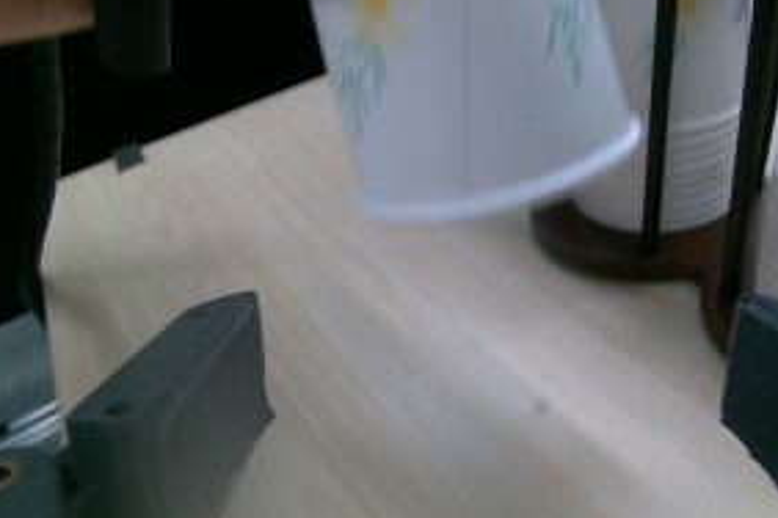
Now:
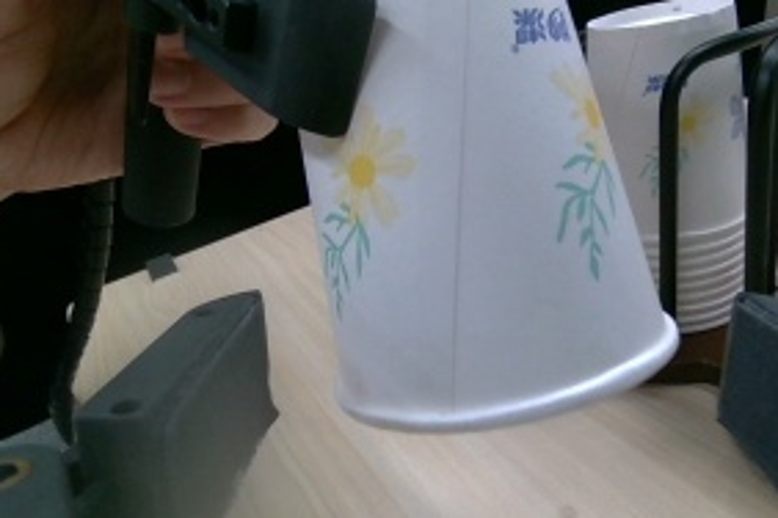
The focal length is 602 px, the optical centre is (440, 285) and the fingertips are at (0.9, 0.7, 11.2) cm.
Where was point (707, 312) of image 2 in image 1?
[693, 210]
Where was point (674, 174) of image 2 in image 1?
[669, 63]
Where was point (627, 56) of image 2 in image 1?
out of view
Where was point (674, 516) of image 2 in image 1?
[645, 410]
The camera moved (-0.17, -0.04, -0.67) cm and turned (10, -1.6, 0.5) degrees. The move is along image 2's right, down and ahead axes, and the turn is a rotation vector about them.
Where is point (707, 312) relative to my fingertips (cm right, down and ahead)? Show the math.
Same point in image 1: (693, 210)
Lens distortion: small
Corrected for the turn = (693, 210) rotated by (-10, 1.6, -0.5) degrees = (711, 313)
Disparity in x = 711 - 707 = 4 px, too small to triangulate
Estimated depth: about 24.5 cm
Right of the camera = (x - centre x) * depth / focal length = (707 - 440) * 24.5 / 602 = 10.9 cm
Down from the camera = (y - centre y) * depth / focal length = (312 - 285) * 24.5 / 602 = 1.1 cm
Offset = (right, down, depth) - fingertips = (10.9, 1.1, 24.5) - (0.9, 0.7, 11.2) = (10.0, 0.4, 13.3) cm
Would closing now pinch that exact spot? no
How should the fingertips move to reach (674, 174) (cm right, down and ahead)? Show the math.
Same point in image 1: (669, 63)
Lens distortion: small
Corrected for the turn = (669, 63) rotated by (-10, 1.6, -0.5) degrees = (676, 173)
Disparity in x = 676 - 674 = 2 px, too small to triangulate
Estimated depth: about 20.8 cm
Right of the camera = (x - centre x) * depth / focal length = (674 - 440) * 20.8 / 602 = 8.1 cm
Down from the camera = (y - centre y) * depth / focal length = (174 - 285) * 20.8 / 602 = -3.8 cm
Offset = (right, down, depth) - fingertips = (8.1, -3.8, 20.8) - (0.9, 0.7, 11.2) = (7.2, -4.5, 9.6) cm
Would closing now pinch that exact spot? no
